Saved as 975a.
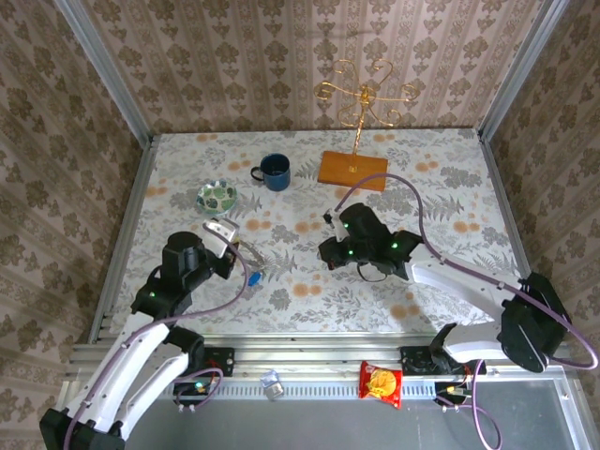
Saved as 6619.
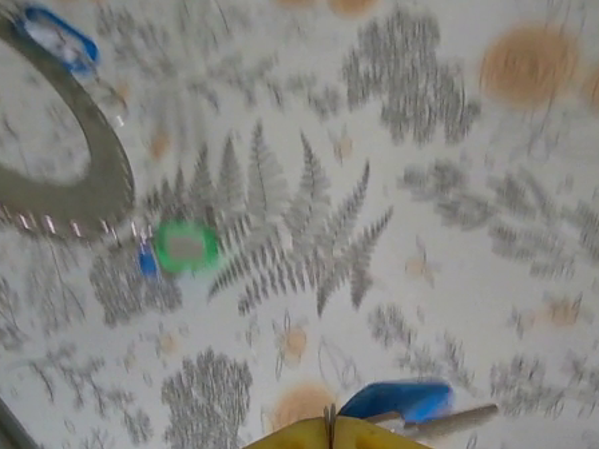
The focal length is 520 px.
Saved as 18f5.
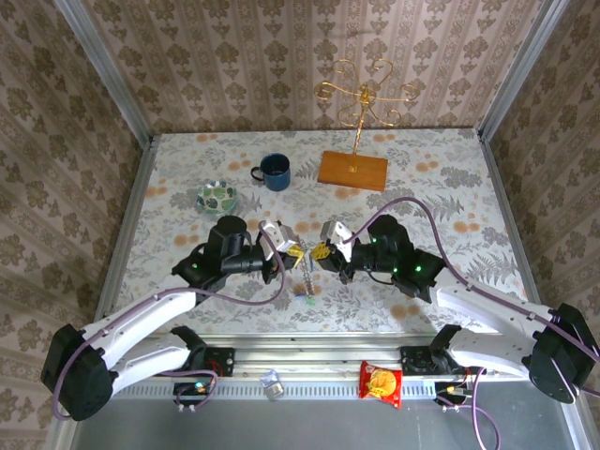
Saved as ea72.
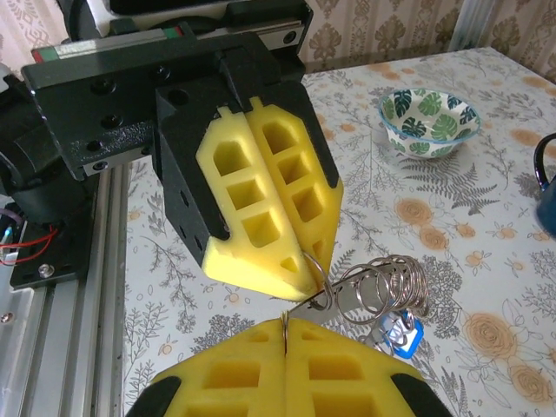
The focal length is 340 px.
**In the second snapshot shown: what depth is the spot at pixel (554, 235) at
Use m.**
About 0.210 m

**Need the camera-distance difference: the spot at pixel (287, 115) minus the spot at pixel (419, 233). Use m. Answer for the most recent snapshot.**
About -0.256 m

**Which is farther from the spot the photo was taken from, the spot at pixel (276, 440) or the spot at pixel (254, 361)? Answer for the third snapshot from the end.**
The spot at pixel (254, 361)

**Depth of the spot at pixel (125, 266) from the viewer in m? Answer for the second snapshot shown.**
About 0.317 m

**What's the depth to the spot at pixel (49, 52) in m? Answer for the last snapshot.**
About 0.088 m

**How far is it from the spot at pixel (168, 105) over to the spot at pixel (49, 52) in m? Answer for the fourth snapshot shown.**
About 0.032 m

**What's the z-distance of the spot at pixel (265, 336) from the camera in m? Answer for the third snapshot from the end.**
About 0.261 m

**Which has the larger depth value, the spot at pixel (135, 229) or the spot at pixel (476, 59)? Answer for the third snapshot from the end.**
The spot at pixel (135, 229)

